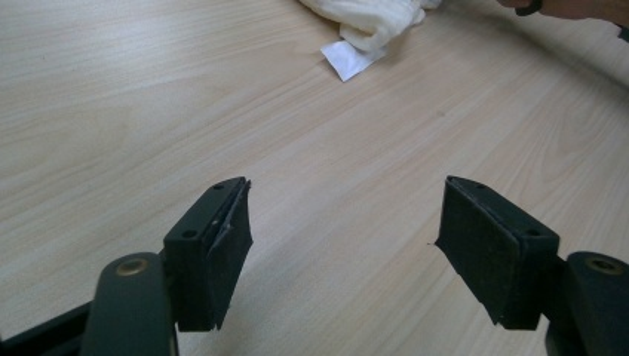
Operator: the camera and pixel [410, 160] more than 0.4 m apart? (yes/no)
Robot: No.
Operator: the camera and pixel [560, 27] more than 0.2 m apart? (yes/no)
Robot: Yes.
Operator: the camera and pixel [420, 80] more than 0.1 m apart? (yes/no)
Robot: Yes.
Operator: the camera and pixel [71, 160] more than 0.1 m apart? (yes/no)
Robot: Yes.
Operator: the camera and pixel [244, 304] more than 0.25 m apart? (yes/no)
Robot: No.
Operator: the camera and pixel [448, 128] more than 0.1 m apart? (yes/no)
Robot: Yes.
